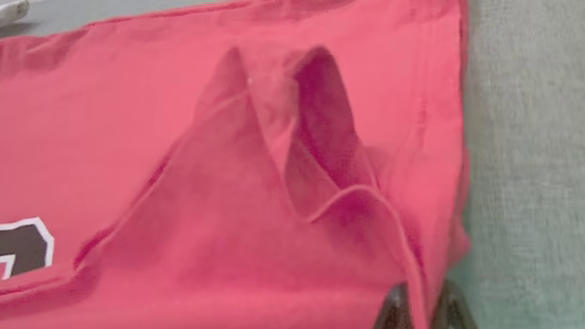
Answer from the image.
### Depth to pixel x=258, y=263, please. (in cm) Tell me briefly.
Depth: 13.8 cm.

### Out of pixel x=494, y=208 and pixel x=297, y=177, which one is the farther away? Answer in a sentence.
The more distant is pixel x=494, y=208.

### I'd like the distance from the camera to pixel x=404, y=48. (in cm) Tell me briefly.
20.7 cm or so.

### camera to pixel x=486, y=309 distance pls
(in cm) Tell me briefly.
Roughly 12.8 cm from the viewpoint.

